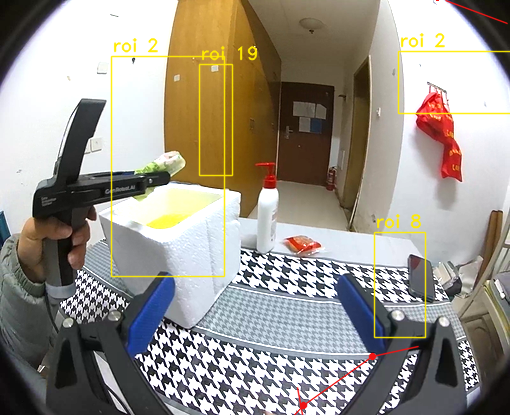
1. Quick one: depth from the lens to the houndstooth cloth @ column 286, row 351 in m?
0.22 m
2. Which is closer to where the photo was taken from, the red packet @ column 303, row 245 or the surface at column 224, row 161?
the red packet @ column 303, row 245
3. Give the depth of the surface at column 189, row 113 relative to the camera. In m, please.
1.35 m
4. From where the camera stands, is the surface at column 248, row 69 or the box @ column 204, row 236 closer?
the box @ column 204, row 236
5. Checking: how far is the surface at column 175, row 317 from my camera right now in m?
0.23 m
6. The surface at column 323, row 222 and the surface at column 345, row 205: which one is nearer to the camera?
the surface at column 323, row 222
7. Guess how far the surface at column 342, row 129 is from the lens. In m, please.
3.04 m
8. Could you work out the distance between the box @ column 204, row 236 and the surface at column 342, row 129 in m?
3.62 m
